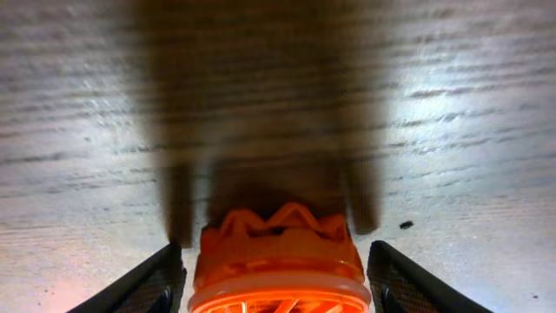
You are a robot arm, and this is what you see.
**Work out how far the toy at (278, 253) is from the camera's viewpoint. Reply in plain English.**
Somewhere near 6.6 cm.

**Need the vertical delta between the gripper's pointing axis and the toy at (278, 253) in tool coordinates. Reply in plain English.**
It's 2.3 cm up.

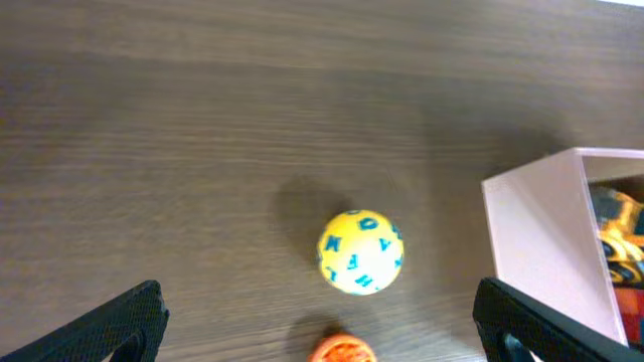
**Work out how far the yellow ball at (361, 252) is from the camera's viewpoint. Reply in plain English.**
Somewhere near 23.0 cm.

